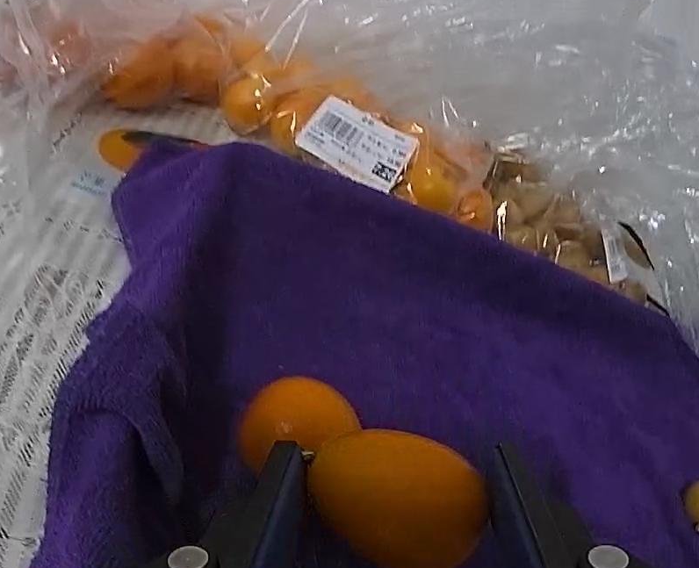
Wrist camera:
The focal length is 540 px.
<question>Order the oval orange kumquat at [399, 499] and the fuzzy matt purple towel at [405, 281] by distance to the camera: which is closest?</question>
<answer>The oval orange kumquat.</answer>
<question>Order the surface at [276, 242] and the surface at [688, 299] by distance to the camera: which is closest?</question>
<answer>The surface at [276, 242].</answer>
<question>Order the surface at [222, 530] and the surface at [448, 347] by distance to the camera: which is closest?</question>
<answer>The surface at [222, 530].</answer>
